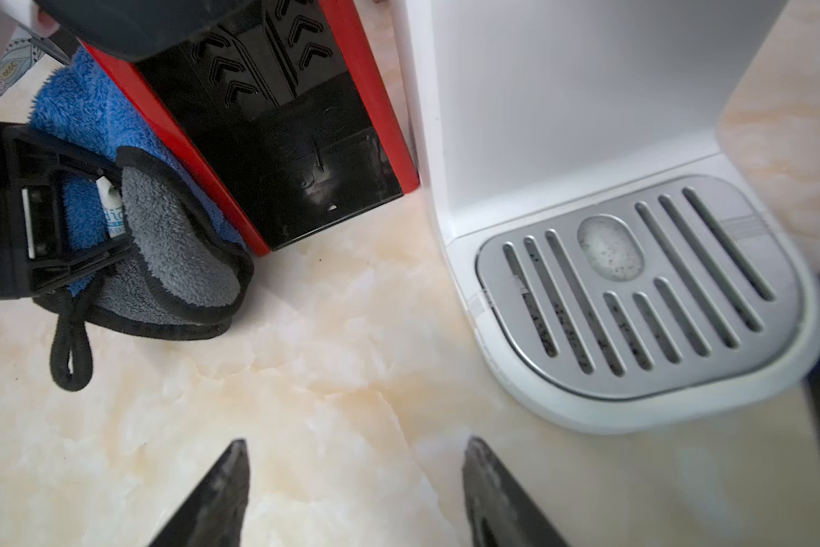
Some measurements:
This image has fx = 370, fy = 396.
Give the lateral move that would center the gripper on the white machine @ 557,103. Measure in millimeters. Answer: right 74 mm
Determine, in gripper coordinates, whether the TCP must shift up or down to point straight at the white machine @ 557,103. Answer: up
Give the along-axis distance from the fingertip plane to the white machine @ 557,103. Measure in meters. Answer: about 0.086 m
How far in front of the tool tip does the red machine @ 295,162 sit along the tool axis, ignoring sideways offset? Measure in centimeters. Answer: about 14.6 cm
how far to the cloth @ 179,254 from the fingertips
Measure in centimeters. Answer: about 11.4 cm
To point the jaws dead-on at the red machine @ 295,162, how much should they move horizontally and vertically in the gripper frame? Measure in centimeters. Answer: left 3.5 cm, up 3.6 cm
